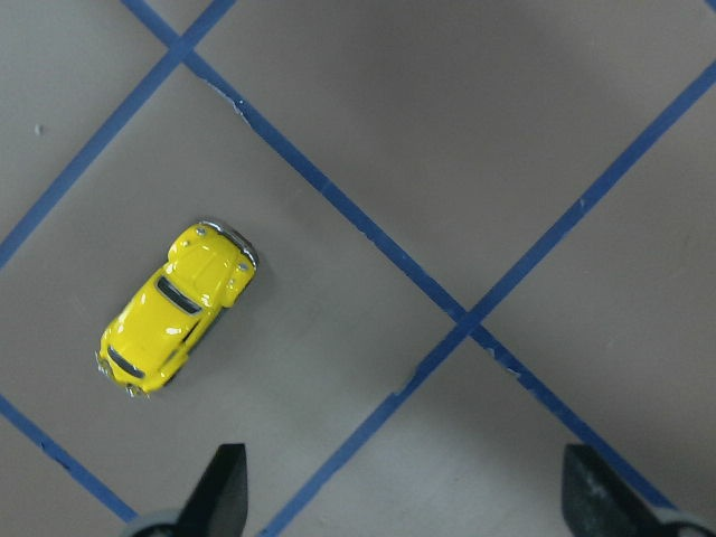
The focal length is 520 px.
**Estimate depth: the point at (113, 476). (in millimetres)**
It's about 303 mm away.

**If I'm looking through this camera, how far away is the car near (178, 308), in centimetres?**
Looks like 28.3 cm.

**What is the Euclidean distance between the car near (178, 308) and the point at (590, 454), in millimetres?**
That's roughly 220 mm.

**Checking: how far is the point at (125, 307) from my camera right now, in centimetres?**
Estimated at 29.1 cm.

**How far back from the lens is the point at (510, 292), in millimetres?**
Roughly 293 mm.

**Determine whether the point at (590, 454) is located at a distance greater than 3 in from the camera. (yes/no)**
yes

